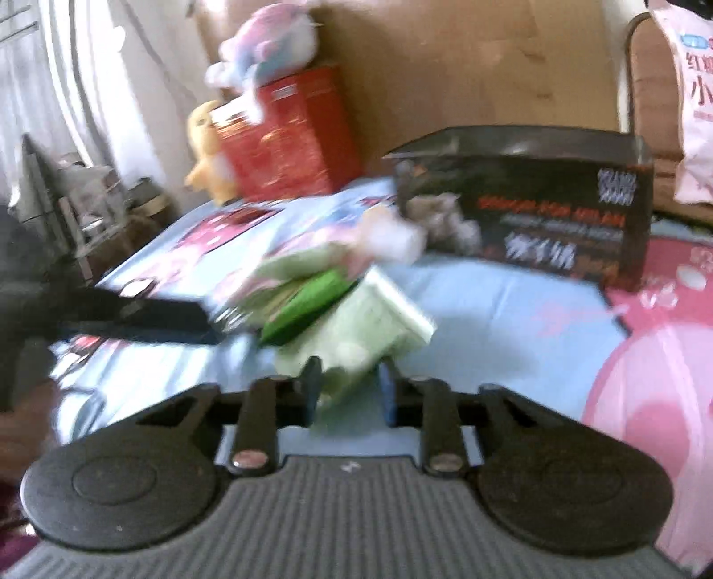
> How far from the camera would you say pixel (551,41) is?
0.257 metres
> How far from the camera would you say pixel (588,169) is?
0.140 metres
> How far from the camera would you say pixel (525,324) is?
0.170 metres
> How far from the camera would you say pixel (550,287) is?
0.186 metres
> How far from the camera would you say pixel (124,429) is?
0.056 metres
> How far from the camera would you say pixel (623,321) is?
0.141 metres
